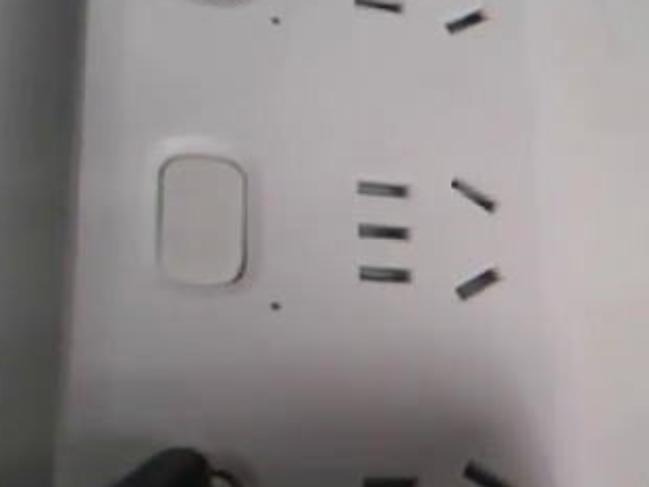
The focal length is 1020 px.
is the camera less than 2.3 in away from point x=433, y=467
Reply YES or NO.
NO
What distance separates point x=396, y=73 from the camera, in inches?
5 in
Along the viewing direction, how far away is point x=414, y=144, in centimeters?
14 cm
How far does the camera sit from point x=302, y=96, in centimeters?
14 cm
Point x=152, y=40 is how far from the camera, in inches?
5 in
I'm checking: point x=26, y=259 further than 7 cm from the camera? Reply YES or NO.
YES
